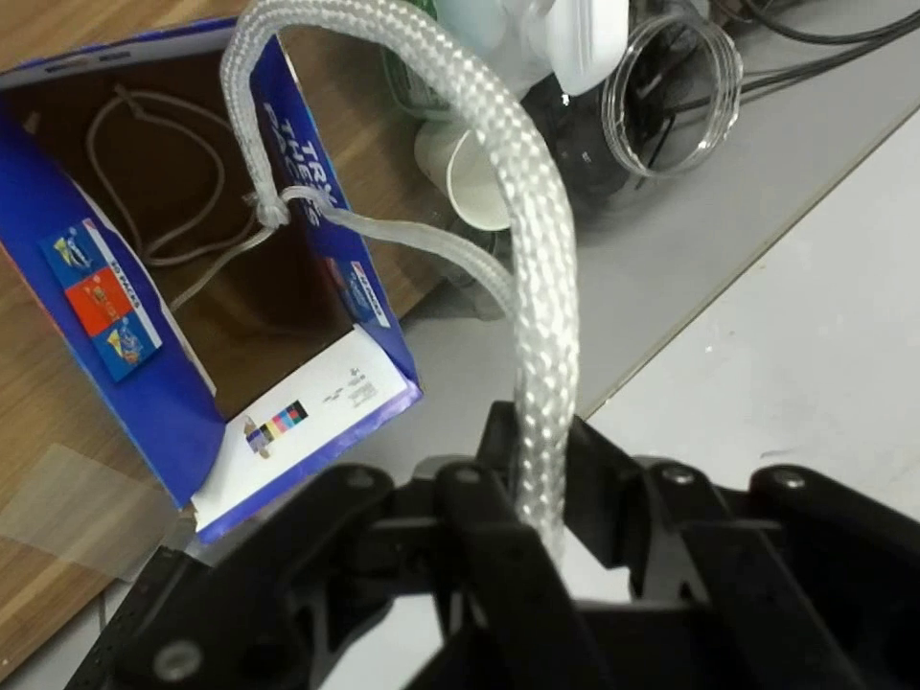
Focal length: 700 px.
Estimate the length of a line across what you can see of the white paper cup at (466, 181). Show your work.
Physical size ≈ 10.9 cm
Edge pixels: (429, 122), (496, 230)
Size in the image = √((496 − 429)² + (230 − 122)²) = 127 px
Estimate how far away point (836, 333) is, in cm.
43.6
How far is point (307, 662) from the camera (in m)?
0.09
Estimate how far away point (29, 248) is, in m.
0.34
